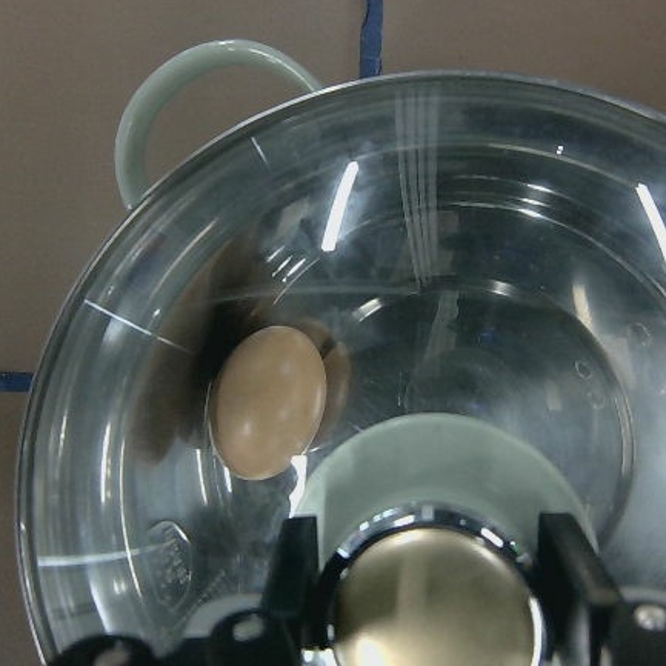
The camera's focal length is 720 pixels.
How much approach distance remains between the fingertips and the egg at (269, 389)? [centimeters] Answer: 10.4 centimeters
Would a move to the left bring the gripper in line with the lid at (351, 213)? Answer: yes
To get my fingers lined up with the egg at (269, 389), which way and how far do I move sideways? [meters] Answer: left by 0.050 meters
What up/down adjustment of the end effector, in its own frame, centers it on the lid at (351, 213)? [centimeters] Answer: up by 7.6 centimeters
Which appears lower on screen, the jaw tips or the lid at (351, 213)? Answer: the jaw tips
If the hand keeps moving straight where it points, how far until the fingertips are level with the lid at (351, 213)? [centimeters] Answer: 8.9 centimeters
